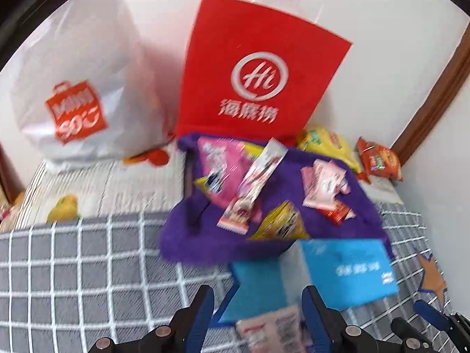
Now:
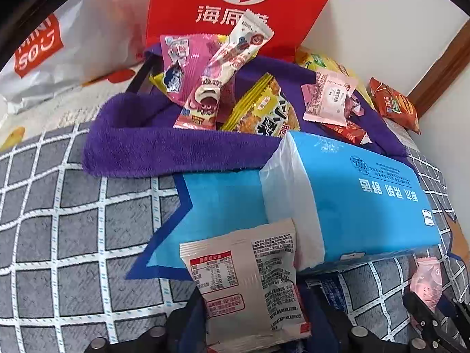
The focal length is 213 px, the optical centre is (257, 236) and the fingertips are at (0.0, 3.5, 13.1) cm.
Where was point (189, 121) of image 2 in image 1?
[230, 221]
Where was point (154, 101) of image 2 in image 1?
[200, 201]
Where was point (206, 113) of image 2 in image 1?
[242, 216]
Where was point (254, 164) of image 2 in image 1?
[275, 255]
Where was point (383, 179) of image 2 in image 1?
[353, 261]
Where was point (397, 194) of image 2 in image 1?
[362, 270]
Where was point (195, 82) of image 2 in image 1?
[233, 192]
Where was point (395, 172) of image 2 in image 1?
[363, 252]
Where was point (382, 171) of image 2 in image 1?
[353, 255]
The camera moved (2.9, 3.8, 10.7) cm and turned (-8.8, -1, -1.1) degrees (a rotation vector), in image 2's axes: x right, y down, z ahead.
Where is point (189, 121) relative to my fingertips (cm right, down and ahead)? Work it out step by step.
Same point in image 1: (230, 221)
Lens distortion: too large to triangulate
Depth by eye ≈ 15.8 cm
Right of the camera ≈ -5.9 cm
Down from the camera ≈ -9.9 cm
Offset = (right, down, depth) - fingertips = (-5.9, -9.9, 15.8) - (0.0, 3.5, 13.1) = (-5.9, -13.4, 2.7) cm
Between the fingers? no
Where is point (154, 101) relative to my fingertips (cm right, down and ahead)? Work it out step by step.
Same point in image 1: (200, 201)
Lens distortion: too large to triangulate
Depth by eye ≈ 15.1 cm
Right of the camera ≈ -9.6 cm
Down from the camera ≈ -12.5 cm
Offset = (right, down, depth) - fingertips = (-9.6, -12.5, 15.1) - (0.0, 3.5, 13.1) = (-9.6, -16.0, 2.0) cm
Between the fingers? no
